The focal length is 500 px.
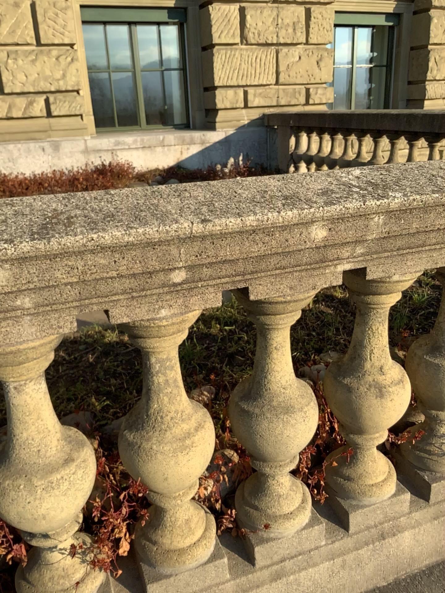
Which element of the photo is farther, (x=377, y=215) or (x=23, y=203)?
(x=377, y=215)

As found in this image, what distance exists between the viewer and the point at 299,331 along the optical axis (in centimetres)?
204

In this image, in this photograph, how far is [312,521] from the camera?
1223 mm

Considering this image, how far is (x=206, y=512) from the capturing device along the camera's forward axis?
1.18 meters

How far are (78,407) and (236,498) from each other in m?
0.63

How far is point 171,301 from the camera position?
858 mm

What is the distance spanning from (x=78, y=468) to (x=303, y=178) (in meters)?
0.68

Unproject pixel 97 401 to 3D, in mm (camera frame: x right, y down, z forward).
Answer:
(-405, 361, 1621)

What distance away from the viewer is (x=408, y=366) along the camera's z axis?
1.68 m

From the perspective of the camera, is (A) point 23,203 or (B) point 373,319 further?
(B) point 373,319

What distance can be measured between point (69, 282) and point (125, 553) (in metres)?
0.68

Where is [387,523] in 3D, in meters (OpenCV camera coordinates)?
(0.42, 0.60, 1.27)

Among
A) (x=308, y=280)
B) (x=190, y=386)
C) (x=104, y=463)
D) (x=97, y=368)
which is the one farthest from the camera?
(x=97, y=368)

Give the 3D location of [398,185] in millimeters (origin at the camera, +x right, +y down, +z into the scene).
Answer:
(320, -189, 899)

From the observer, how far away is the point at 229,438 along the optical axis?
4.27 ft

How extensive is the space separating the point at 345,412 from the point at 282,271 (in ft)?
1.51

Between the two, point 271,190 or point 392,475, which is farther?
point 392,475

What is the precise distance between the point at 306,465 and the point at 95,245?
2.91ft

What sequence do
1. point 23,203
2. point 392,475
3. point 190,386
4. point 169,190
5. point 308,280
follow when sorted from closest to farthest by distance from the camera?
point 23,203 < point 169,190 < point 308,280 < point 392,475 < point 190,386

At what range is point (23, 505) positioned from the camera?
2.95 ft

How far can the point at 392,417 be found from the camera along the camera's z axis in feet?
3.82

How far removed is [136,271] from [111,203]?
0.12 meters

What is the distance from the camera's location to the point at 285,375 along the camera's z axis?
1.11m
